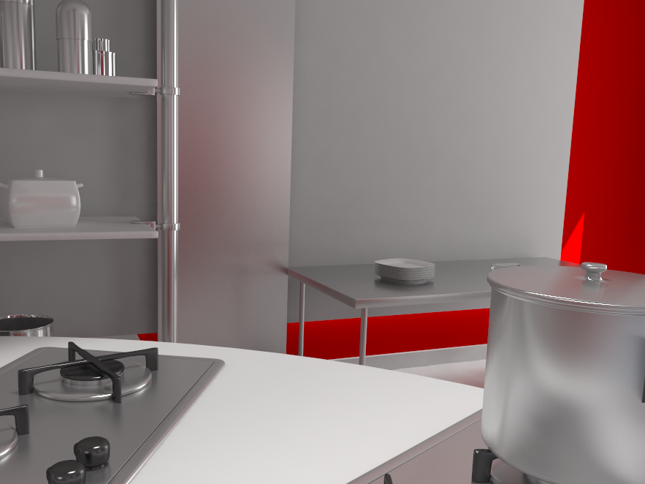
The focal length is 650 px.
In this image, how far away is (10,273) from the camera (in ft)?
8.46

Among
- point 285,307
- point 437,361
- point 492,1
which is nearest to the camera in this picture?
point 285,307

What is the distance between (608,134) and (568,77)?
77cm

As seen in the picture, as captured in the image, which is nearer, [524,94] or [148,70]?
[148,70]

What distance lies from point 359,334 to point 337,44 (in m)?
1.56

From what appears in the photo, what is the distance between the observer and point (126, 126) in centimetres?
269

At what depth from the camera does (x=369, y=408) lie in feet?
2.67

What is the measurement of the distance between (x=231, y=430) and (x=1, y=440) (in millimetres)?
240

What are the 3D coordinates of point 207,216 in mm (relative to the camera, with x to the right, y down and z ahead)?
(-499, -113, 2809)

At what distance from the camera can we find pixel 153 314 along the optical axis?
9.31 feet

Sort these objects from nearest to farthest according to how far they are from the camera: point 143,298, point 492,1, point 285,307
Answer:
1. point 143,298
2. point 285,307
3. point 492,1

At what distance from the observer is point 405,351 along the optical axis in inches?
148

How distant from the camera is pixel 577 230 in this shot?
418 centimetres

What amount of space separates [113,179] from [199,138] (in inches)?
15.6

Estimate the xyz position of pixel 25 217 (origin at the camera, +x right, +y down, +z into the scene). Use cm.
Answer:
(-101, -8, 217)

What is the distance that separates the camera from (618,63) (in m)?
4.13

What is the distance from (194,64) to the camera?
2703mm

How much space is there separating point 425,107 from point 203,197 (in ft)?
4.02

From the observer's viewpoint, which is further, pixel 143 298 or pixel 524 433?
pixel 143 298

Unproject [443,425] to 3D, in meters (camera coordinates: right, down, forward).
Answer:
(0.14, 0.22, 0.77)

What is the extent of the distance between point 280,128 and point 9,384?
2.18 m

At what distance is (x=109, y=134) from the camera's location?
2668mm

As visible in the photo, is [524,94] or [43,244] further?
[524,94]
